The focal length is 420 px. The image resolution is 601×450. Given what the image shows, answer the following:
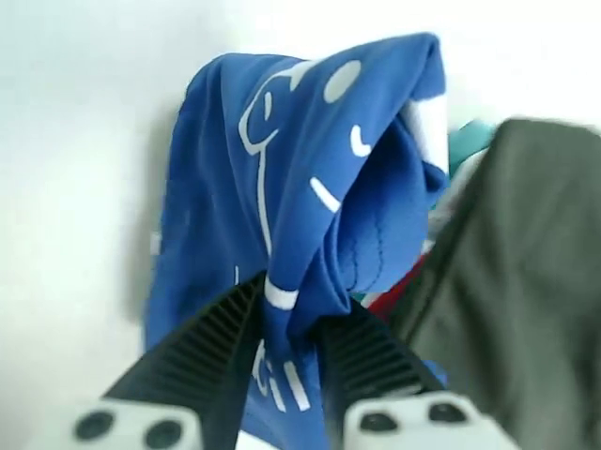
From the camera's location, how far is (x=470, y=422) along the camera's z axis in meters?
0.074

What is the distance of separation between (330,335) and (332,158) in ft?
0.145

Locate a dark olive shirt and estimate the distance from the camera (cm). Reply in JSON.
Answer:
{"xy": [526, 282], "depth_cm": 18.5}

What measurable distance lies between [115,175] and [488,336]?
0.685ft

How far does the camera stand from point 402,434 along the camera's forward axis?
0.071 metres

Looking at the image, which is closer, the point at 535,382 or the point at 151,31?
the point at 535,382

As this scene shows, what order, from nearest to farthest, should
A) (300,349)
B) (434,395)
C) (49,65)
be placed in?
(434,395) → (300,349) → (49,65)

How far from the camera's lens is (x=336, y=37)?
0.241 metres

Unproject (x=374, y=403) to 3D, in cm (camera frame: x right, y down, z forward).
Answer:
(1.2, 3.3, 7.9)

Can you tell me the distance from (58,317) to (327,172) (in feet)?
0.738

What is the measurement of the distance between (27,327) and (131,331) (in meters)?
0.058

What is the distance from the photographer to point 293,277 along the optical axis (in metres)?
0.103

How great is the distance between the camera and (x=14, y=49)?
226mm

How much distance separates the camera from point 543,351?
0.627 ft

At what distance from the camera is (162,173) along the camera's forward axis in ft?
0.795

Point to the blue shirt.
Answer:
(283, 179)

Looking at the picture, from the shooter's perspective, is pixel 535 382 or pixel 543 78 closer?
pixel 535 382

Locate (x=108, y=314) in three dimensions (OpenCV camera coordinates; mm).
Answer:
(-118, 52, 249)

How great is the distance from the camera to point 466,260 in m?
0.182
